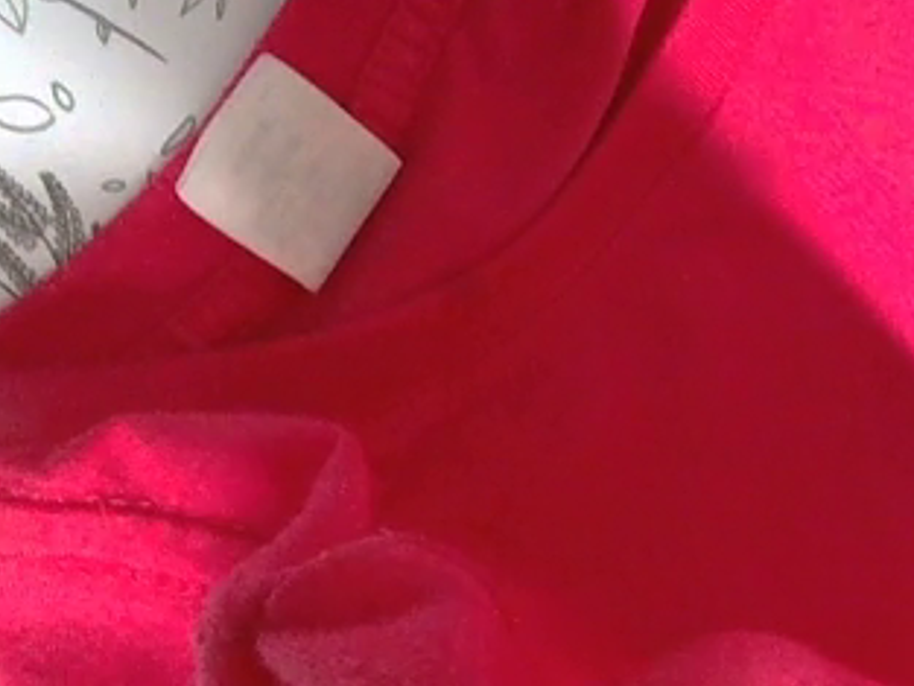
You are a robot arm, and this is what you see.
**Question:** Please work out how wide the white label is. Measure in cm.
**Answer:** 2.7 cm

